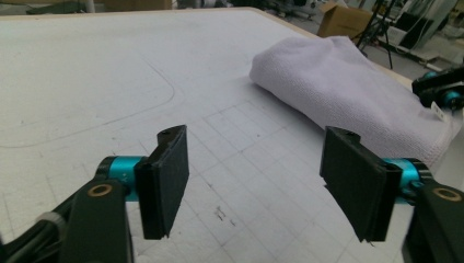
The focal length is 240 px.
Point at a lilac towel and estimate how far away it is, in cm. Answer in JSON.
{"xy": [316, 72], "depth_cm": 24.1}
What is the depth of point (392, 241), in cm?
15.2
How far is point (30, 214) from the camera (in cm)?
12.3
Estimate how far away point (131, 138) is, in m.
0.176
